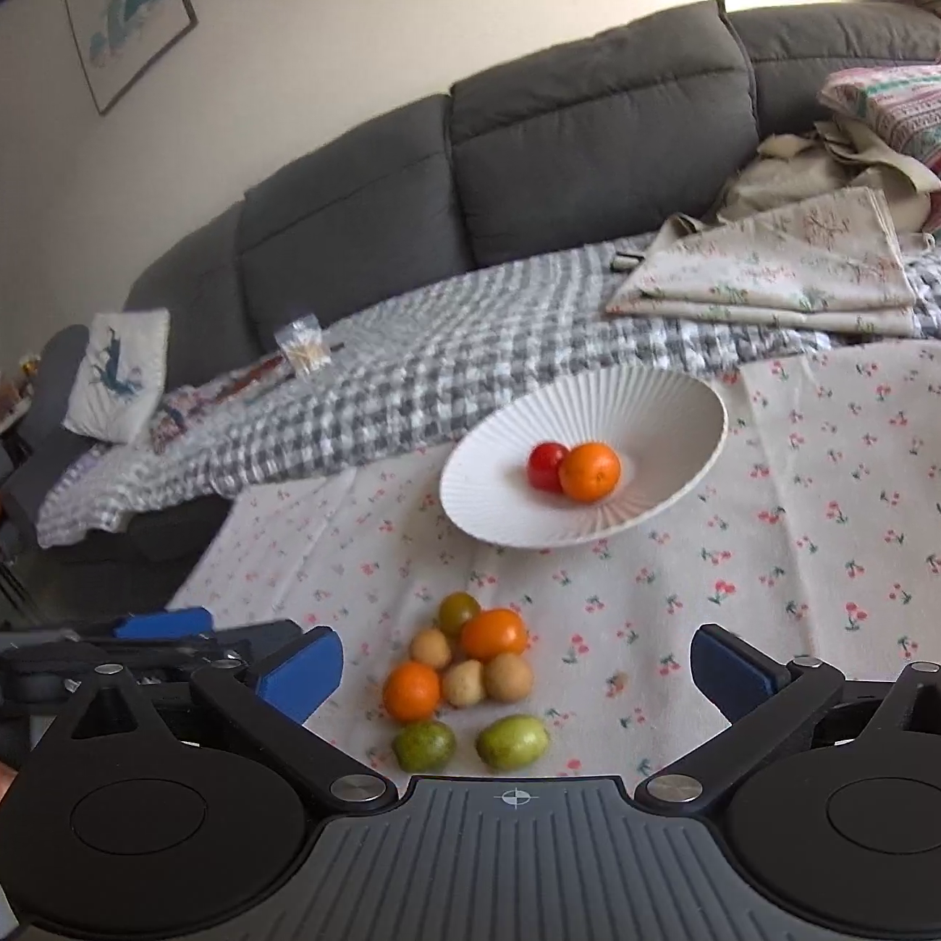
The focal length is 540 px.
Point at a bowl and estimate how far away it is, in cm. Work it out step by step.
Pixel: (662, 406)
Opposite edges: (447, 516), (721, 399)
Size in pixels = √((721 − 447)² + (516 − 399)²) = 298 px
Real size ≈ 21.2 cm
Distance = focal length × real size / size in pixels = 540 × 21.2 / 298 = 38.4 cm
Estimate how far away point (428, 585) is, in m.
0.381
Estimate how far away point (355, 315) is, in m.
0.994
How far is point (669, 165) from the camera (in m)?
0.743
